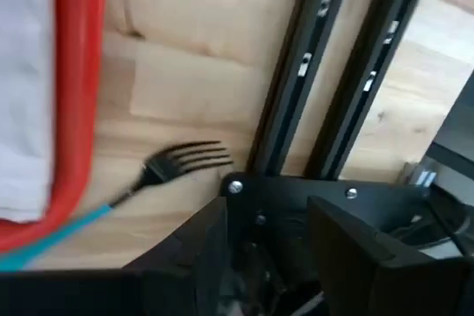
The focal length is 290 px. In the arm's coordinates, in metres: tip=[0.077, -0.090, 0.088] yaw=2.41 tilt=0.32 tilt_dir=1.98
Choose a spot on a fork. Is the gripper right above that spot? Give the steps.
Fork: pixel (183, 164)
Where the gripper would land: (210, 116)
Offset right in the image: about -0.022 m
Offset up in the image: about -0.033 m
Image right, in the arm's axes = (cos(yaw), sin(yaw)) = (cos(2.41), sin(2.41)) = (-0.744, 0.668)
Image up, in the arm's axes = (-sin(yaw), cos(yaw)) = (-0.668, -0.744)
Move = offset right * image right + offset up * image up = -0.022 * (-0.744, 0.668) + (-0.033) * (-0.668, -0.744) = (0.038, 0.010) m
Target = tip + move = (0.077, -0.090) + (0.038, 0.010) = (0.115, -0.080) m
Length of the move = sqrt(0.038^2 + 0.010^2) = 0.039 m
Lined up (within 0.02 m)? 0.039 >= 0.02, so no
